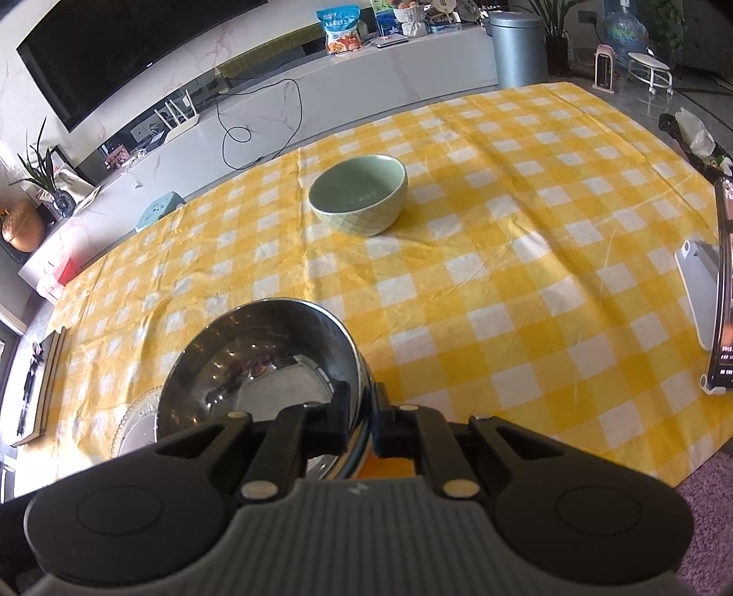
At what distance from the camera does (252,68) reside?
129.9 centimetres

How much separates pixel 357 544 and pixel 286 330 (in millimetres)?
146

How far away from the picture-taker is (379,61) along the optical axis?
1.174m

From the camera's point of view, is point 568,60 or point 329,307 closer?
point 329,307

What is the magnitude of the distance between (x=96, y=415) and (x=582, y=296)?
1.730 feet

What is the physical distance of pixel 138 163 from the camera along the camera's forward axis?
1277 millimetres

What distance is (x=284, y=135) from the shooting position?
4.487ft

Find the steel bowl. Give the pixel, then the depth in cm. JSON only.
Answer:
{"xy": [261, 362], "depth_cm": 18.6}

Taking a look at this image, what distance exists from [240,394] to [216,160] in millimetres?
1511

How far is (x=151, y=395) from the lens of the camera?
27.9cm

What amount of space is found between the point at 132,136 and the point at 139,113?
15.3cm

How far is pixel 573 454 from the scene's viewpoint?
0.201 feet

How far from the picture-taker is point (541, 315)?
23.7 cm

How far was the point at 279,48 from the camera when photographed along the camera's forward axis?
1.250 m

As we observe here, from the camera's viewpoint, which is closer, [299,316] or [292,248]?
[299,316]

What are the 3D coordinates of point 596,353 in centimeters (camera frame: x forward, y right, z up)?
(20.5, 17.1, -3.2)

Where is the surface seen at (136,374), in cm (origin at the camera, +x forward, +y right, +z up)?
(32.6, -25.5, -7.4)

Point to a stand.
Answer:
[700,294]

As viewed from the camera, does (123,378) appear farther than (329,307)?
Yes
